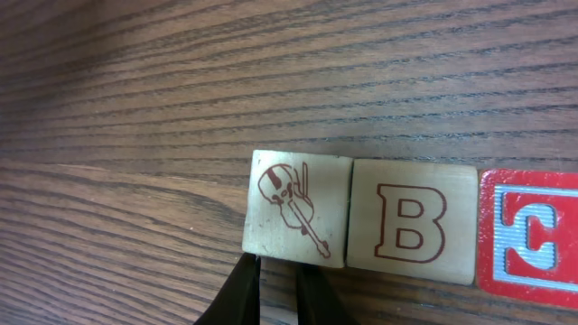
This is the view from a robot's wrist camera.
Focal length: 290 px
> Hey, how wide's the stray cube at (295, 220)? Measure in centimeters. A rough figure will do. Answer in JSON.
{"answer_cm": 3}
> I want to know how far the red-faced cube at (528, 199) is from the camera. Measure in centimeters. A rough figure will do. Answer in JSON.
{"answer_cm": 7}
> For this image, determine the depth of the stray cube at (295, 220). Measure in centimeters. A rough figure will do. Answer in JSON.
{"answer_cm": 8}
